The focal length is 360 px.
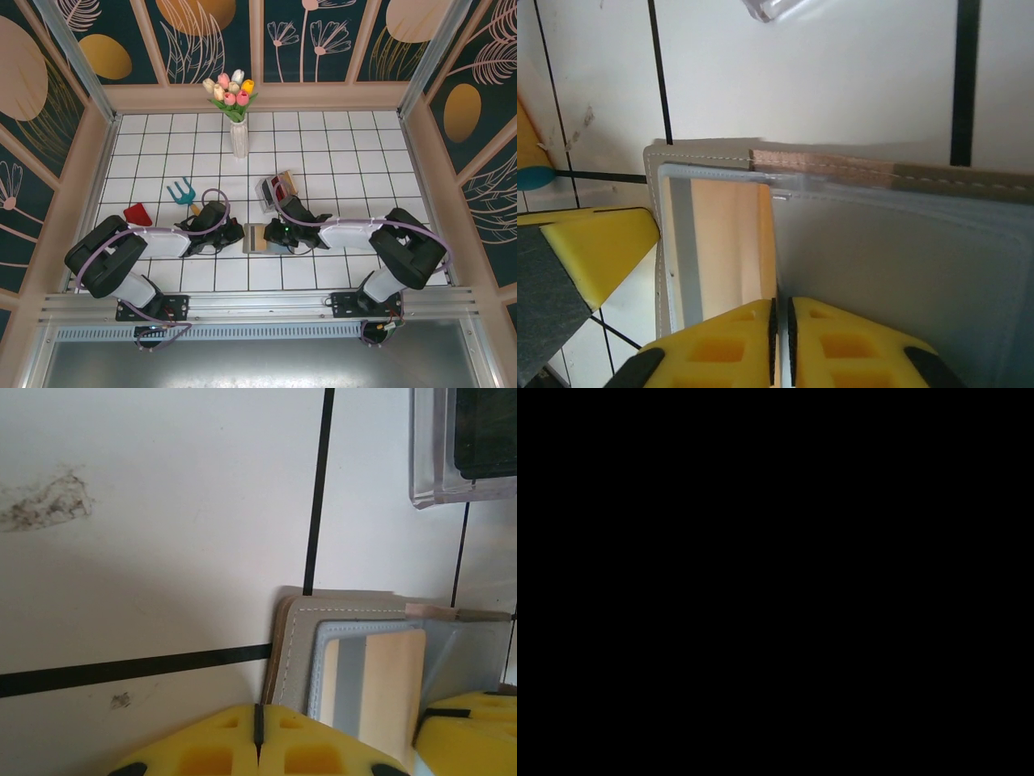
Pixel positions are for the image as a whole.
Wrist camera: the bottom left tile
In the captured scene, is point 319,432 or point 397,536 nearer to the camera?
point 319,432

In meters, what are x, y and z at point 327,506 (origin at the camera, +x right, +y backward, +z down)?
(0.020, -0.103, -0.021)

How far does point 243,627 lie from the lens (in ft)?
0.289

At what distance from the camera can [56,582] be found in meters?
0.061

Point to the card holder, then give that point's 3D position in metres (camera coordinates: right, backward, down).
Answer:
(294,653), at (0.009, -0.095, 0.019)

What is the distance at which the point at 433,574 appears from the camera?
5.90 inches

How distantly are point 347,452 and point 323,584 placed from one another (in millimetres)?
39

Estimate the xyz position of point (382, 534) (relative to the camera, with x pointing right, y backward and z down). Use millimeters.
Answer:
(42, -122, -16)

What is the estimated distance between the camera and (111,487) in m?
0.065

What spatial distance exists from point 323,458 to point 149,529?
54 mm

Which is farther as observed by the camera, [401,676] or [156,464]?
[401,676]

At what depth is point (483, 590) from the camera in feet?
0.621

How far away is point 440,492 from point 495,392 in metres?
0.034

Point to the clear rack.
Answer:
(479,439)

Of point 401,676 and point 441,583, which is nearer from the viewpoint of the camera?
point 401,676

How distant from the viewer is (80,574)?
63mm

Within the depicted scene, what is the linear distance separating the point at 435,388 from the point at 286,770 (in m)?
0.135

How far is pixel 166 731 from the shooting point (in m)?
0.078

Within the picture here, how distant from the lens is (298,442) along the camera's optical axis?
9.2cm
